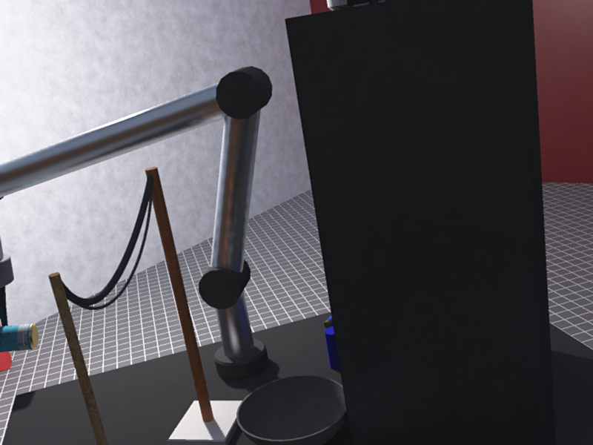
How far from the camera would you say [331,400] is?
1094 millimetres

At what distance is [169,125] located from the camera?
1155 mm

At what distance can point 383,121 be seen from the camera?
83.2 centimetres

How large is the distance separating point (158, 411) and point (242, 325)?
21.4 cm

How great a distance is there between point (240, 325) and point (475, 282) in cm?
52.5

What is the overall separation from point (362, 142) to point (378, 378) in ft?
1.120

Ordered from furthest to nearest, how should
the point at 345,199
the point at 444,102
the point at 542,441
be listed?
the point at 542,441
the point at 345,199
the point at 444,102

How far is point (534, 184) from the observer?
2.731 ft

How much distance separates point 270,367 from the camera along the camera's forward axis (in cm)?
129.1

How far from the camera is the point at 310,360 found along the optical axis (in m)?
1.294

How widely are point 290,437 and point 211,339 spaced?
1.848 meters

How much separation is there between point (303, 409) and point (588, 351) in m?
0.507

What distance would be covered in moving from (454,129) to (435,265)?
0.182 m

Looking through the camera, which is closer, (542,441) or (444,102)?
(444,102)

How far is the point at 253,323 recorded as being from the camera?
2945mm

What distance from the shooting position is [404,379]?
37.09 inches

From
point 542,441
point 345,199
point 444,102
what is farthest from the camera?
point 542,441

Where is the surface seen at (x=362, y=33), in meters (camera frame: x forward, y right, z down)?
(0.804, 0.080, -0.227)

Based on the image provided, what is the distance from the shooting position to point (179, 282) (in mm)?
1045

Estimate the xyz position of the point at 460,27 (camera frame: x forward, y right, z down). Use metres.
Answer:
(0.782, 0.192, -0.228)

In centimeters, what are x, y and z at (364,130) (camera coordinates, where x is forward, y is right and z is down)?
(84.0, 8.5, -11.6)

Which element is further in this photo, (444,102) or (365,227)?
(365,227)

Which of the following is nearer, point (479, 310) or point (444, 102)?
point (444, 102)
